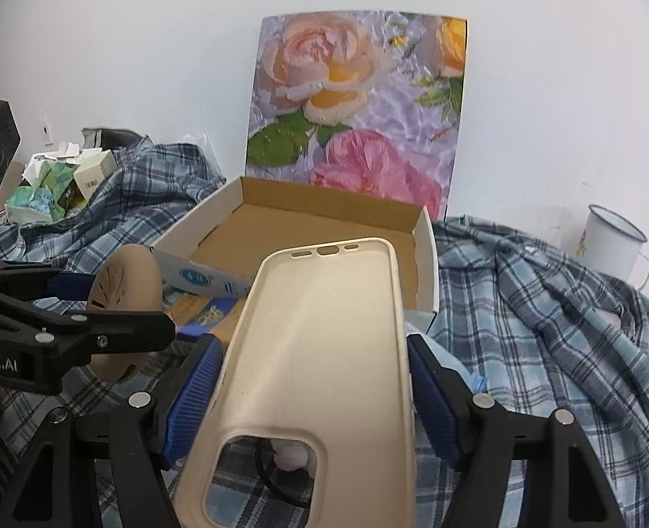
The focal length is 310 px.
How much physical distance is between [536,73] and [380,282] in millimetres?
407

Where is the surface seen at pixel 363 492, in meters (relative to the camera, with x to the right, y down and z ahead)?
(0.012, 0.066, 0.071)

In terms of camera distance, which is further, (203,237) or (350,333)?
(203,237)

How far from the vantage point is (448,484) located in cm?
13.1

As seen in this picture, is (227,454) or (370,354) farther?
(227,454)

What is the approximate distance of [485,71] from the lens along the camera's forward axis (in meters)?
0.315

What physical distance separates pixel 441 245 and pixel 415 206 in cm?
5.4

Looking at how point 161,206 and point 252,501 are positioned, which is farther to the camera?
point 161,206

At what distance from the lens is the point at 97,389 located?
160 millimetres

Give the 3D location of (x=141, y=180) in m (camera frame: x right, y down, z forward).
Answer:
(-0.256, -0.118, 0.368)

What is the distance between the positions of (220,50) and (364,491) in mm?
558

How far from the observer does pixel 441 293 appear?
280 millimetres

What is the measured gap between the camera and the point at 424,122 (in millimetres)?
330

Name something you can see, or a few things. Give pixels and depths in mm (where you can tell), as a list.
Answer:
- white enamel mug (608, 244)
- cream soft phone case (313, 373): 107 mm
- box (340, 233)
- disc (124, 285): 131 mm

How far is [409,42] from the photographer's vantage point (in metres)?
0.300

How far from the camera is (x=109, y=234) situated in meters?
0.301

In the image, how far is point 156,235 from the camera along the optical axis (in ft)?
1.064

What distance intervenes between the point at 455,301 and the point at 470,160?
23.3cm
